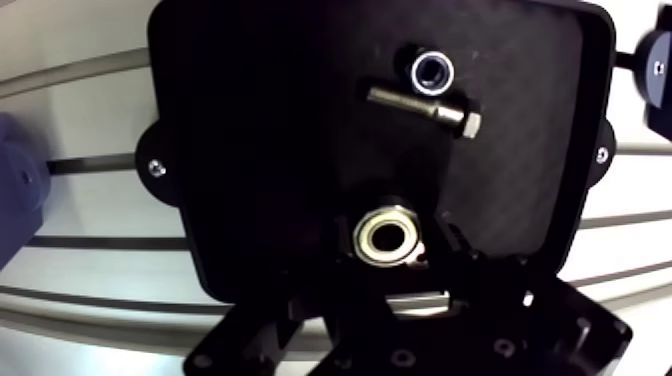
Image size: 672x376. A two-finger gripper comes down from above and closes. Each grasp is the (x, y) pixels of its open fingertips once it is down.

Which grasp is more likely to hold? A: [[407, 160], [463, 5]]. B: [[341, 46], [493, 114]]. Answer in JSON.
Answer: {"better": "A", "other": "slips"}

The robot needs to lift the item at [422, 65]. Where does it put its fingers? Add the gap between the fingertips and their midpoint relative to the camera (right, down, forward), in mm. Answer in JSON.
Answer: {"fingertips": [[407, 136], [450, 27]], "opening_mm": 49, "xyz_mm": [43, -44, 146]}

